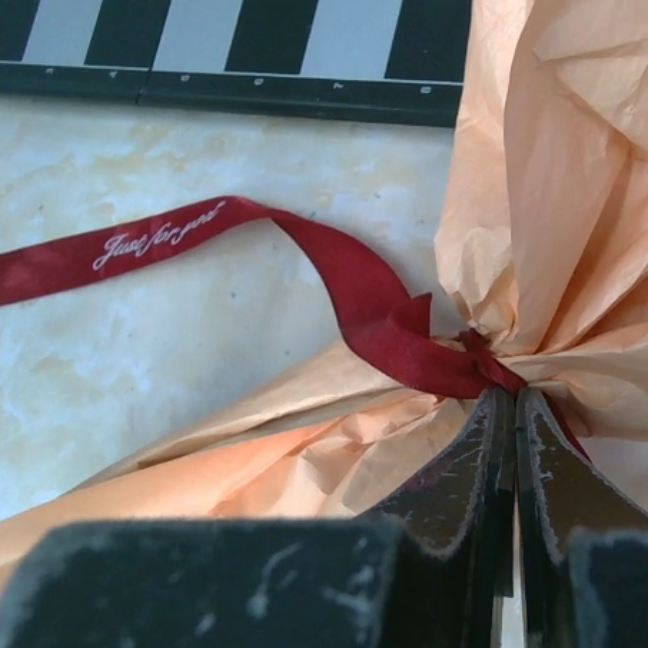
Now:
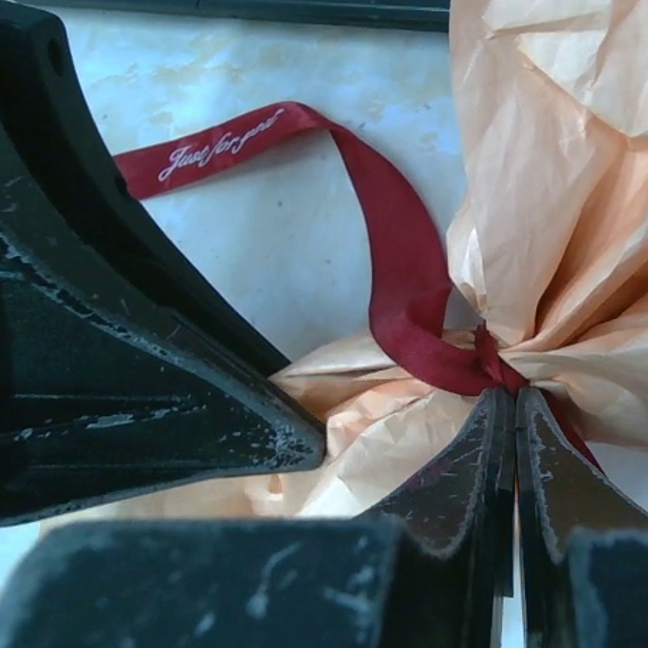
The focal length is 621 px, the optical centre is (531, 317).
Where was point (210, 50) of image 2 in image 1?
[151, 139]
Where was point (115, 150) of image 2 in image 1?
[47, 238]
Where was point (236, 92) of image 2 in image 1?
[180, 181]
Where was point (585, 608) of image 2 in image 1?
on the gripper
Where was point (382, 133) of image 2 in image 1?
[333, 222]
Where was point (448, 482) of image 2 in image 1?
on the gripper
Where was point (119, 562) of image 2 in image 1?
on the gripper
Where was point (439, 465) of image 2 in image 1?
on the gripper
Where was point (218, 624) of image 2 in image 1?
on the gripper
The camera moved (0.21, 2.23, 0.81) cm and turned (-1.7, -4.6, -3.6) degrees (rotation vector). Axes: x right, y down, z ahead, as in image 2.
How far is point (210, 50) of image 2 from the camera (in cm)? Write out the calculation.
Same point in image 1: (151, 139)
Lens distortion: small
Without the rotation = (151, 139) rotated by (1.7, 4.6, 3.6) degrees = (225, 106)
Parallax in y = 106 − 50 = 56 px
Pixels from centre = 106 − 317 = -211 px
Depth = (focal length × move down − pixels from centre × move ahead) / parallax = (621 × 2.23 − (-211) × 0.81) / 56 = (1384.83 − (-170.91)) / 56 = 1555.74 / 56 = 27.8 cm
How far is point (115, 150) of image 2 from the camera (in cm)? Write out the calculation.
Same point in image 1: (47, 238)
Lens distortion: too large to triangulate
Depth by eye ≈ 28.1 cm
